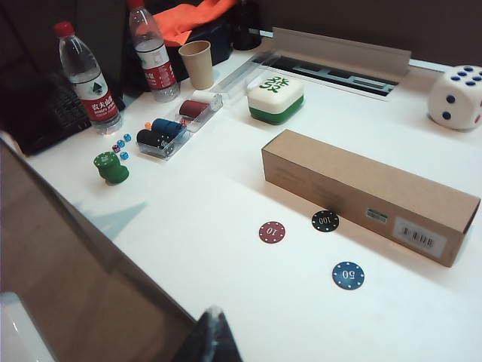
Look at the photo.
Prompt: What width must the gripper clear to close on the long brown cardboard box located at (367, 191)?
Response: 9.1 cm.

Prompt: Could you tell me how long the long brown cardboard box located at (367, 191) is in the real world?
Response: 28.9 cm.

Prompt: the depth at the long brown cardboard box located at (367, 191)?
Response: 44.1 cm.

